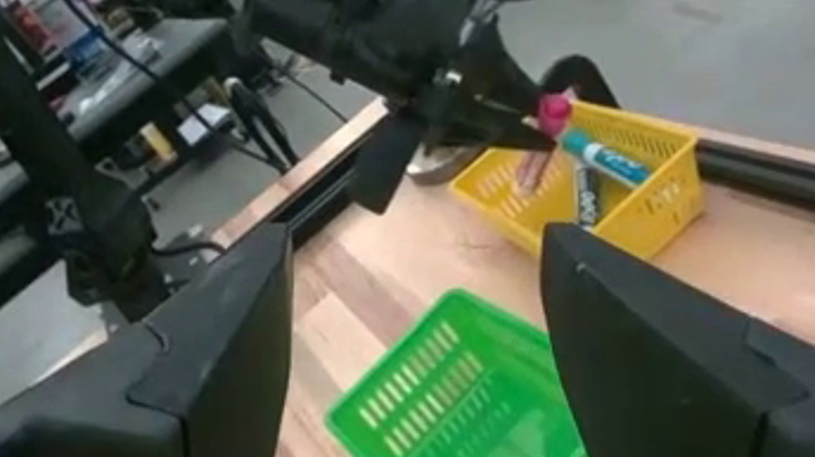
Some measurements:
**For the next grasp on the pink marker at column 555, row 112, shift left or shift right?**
right

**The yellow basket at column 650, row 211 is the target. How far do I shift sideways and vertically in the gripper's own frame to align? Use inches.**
6.8 right; 6.3 down

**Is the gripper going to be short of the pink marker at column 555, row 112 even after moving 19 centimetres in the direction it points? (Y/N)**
Y.

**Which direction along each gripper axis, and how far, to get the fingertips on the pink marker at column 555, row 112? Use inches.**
4.7 right; 4.3 down; 13.9 forward

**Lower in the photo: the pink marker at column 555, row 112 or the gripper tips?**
The gripper tips.

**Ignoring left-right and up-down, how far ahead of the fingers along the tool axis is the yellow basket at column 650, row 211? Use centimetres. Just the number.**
31.7

